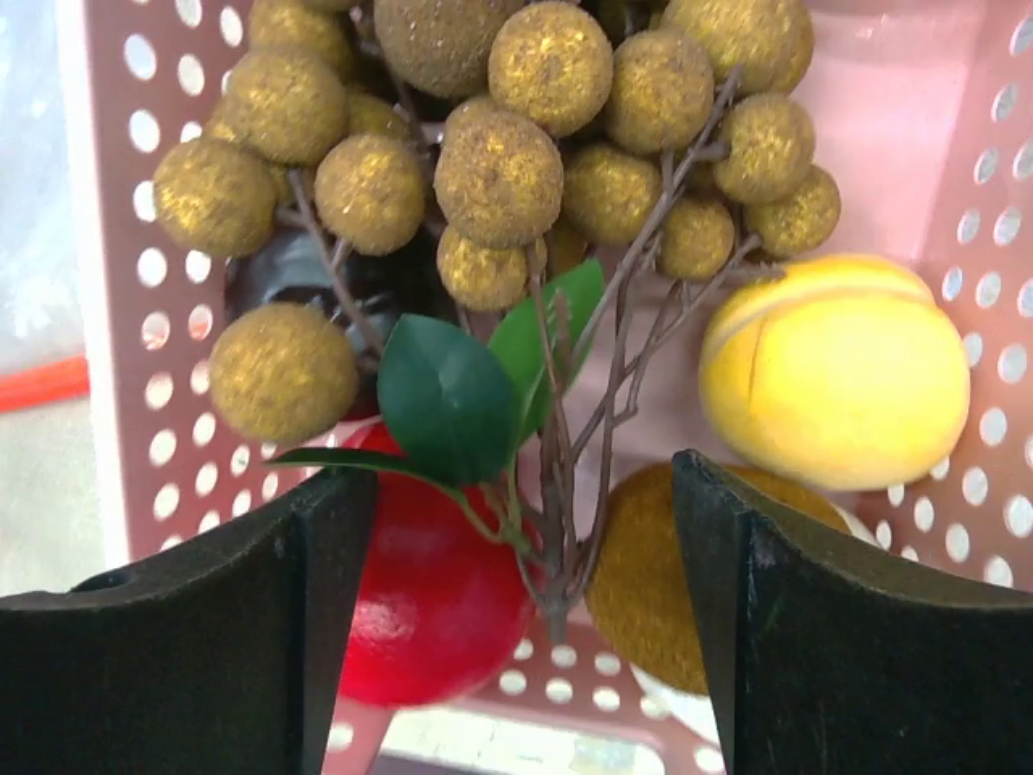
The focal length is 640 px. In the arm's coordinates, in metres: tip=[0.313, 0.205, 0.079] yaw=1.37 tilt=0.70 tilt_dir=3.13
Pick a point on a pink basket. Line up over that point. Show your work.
Pink basket: pixel (97, 323)
Going straight down, the gripper lands at: (522, 463)
Gap right in the image ≈ -0.089 m
Gap up in the image ≈ 0.034 m
Image right, in the arm's axes = (cos(yaw), sin(yaw)) = (cos(1.37), sin(1.37)) = (0.199, 0.980)
Image up, in the arm's axes = (-sin(yaw), cos(yaw)) = (-0.980, 0.199)
Move = gap right × image right + gap up × image up = -0.089 × (0.199, 0.980) + 0.034 × (-0.980, 0.199) = (-0.051, -0.080) m
New position = tip + move = (0.313, 0.205) + (-0.051, -0.080) = (0.262, 0.125) m
Length of the move = √((-0.051)² + (-0.080)²) = 0.095 m
Lined up already (within 0.02 m)? 0.095 ≥ 0.02, so no
